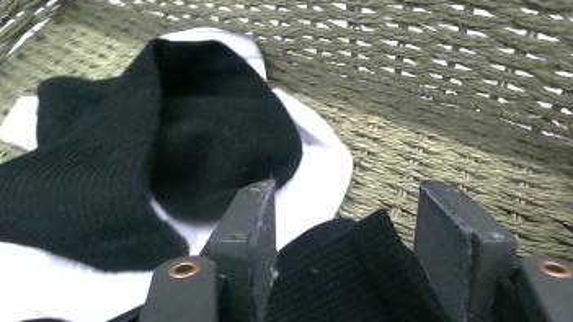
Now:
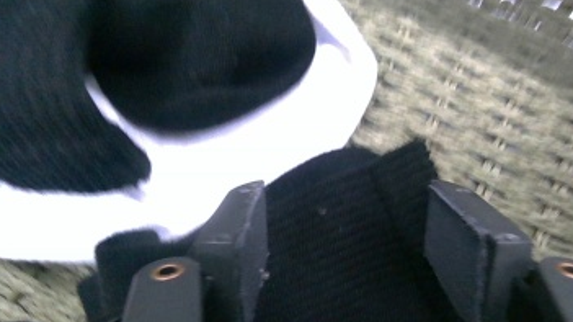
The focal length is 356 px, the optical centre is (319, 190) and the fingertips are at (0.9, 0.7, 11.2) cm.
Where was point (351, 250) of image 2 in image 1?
[340, 299]
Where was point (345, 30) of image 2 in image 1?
[326, 133]
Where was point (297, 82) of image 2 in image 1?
[292, 175]
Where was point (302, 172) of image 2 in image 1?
[299, 243]
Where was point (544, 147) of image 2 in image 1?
[496, 203]
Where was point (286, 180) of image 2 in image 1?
[287, 251]
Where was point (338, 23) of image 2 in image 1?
[320, 129]
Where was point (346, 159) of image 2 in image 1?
[332, 229]
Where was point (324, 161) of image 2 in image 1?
[315, 232]
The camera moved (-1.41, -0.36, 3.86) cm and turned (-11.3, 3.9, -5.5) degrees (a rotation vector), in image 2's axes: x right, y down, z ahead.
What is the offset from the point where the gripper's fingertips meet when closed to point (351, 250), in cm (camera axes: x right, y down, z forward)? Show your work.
Same point in image 1: (340, 299)
Lens distortion: small
With the camera's turn undone = (340, 299) rotated by (11.3, -3.9, 5.5) degrees = (309, 226)
Shift in x = 309 - 351 = -42 px
Pixels from centre = 309 - 319 = -10 px
Depth = (focal length * move right - pixels from centre * move ahead) / shift = (356 * (-1.41) - (-10) * 3.86) / (-42) = (-501.96 - (-38.6)) / (-42) = -463.36 / (-42) = 11.0 cm
Right of the camera = (x - centre x) * depth / focal length = (351 - 319) * 11.0 / 356 = 1.0 cm
Down from the camera = (y - centre y) * depth / focal length = (250 - 190) * 11.0 / 356 = 1.9 cm
Offset = (right, down, depth) - fingertips = (1.0, 1.9, 11.0) - (0.9, 0.7, 11.2) = (0.1, 1.2, -0.2) cm
Between the fingers? maybe
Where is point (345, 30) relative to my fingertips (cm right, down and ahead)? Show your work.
Same point in image 1: (326, 133)
Lens distortion: small
With the camera's turn undone = (326, 133) rotated by (11.3, -3.9, 5.5) degrees = (311, 57)
Shift in x = 311 - 345 = -34 px
Pixels from centre = 311 - 319 = -8 px
Depth = (focal length * move right - pixels from centre * move ahead) / shift = (356 * (-1.41) - (-8) * 3.86) / (-34) = (-501.96 - (-30.88)) / (-34) = -471.08 / (-34) = 13.9 cm
Right of the camera = (x - centre x) * depth / focal length = (345 - 319) * 13.9 / 356 = 1.0 cm
Down from the camera = (y - centre y) * depth / focal length = (30 - 190) * 13.9 / 356 = -6.2 cm
Offset = (right, down, depth) - fingertips = (1.0, -6.2, 13.9) - (0.9, 0.7, 11.2) = (0.1, -6.9, 2.7) cm
Between the fingers? no
